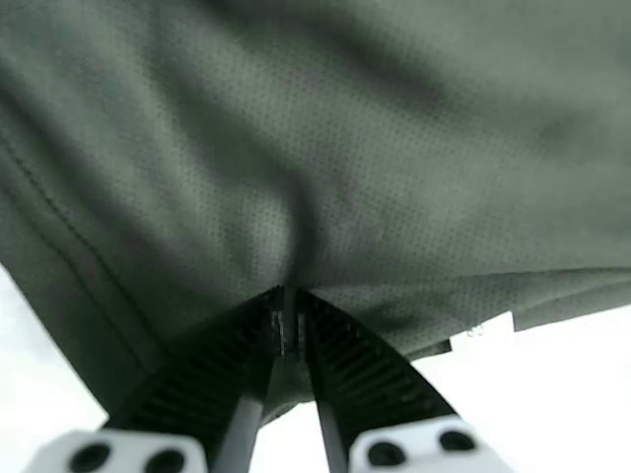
Q: How much more distant than the surface at [103, 90] is the surface at [584, 369]? Tell me briefly.
A: 23 mm.
Q: What's the z-distance of the surface at [227, 150] from the camera? Tell me briefly.
A: Roughly 118 mm.
Q: Along the viewing direction, how far away is the surface at [216, 95]? Tell me briefly.
A: Around 111 mm.
Q: Depth reading at the surface at [329, 229]? Tell me briefly.
A: Approximately 122 mm.
Q: does the camera sit more than 200 mm from the surface at [598, 219]
A: No.
